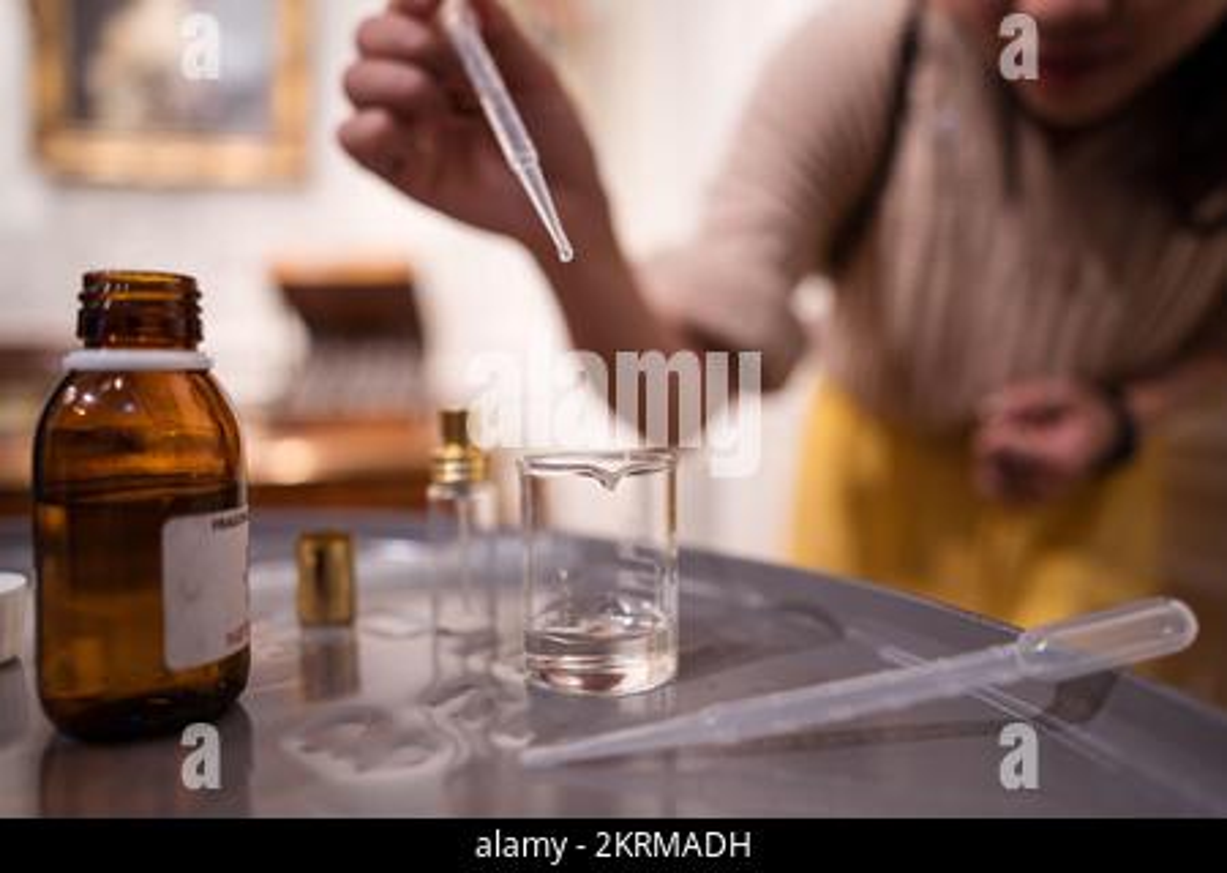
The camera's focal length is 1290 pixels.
Give me the depth of the amber glass bottle at [137, 519]. A rough figure will do. Say it as you would aloud.

Two hundred sixty-three millimetres

The plastic pipette at [909, 686] and the amber glass bottle at [137, 519]: distance? A rough figure will do. Say it as you would aloud.

One hundred sixty-eight millimetres

Find the depth of the plastic pipette at [909, 686]. A rough figure will do. Say it as you would aloud.

Two hundred eighty-five millimetres

